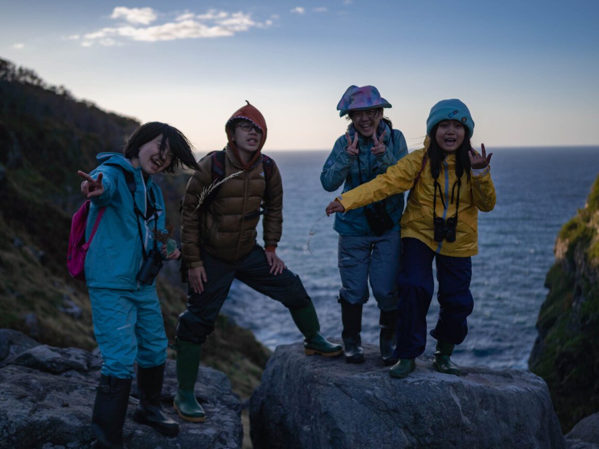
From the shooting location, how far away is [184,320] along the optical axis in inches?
195

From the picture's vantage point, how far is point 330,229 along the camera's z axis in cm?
5021

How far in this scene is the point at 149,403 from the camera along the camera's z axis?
15.6ft

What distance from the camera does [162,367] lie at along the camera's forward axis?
4.69 m

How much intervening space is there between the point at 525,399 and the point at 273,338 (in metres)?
20.0

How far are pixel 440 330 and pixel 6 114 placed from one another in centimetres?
2837

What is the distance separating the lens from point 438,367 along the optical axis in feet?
16.4

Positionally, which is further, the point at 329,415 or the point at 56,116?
the point at 56,116

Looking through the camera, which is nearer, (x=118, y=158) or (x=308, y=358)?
(x=118, y=158)

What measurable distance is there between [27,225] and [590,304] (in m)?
18.0

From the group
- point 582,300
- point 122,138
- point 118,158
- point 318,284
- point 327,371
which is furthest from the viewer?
point 122,138

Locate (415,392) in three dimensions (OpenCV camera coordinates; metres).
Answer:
(1.06, 1.54, 4.51)

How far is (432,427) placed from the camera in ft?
14.5

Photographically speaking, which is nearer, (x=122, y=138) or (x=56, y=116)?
(x=56, y=116)

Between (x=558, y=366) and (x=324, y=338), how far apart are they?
17.2 ft

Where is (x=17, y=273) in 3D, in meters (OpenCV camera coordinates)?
(-7.96, 1.39, 14.08)

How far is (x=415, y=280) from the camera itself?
15.1 ft

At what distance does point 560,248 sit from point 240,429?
1093 cm

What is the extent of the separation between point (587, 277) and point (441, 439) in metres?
6.83

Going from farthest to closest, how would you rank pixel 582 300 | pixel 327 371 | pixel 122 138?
pixel 122 138 > pixel 582 300 > pixel 327 371

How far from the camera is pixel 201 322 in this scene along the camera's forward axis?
16.3 ft

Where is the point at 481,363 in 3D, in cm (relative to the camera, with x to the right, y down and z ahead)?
(722, 548, 1947)

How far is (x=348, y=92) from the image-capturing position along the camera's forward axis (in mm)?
4888
